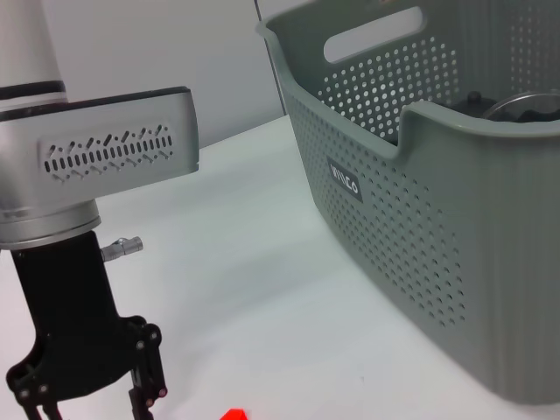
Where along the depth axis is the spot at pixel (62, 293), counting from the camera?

280mm

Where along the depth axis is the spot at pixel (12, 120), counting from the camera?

253mm

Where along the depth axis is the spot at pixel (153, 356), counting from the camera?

322mm

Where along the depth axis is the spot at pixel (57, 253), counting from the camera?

276mm

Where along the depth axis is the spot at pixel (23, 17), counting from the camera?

264mm

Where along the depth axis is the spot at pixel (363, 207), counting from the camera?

375mm

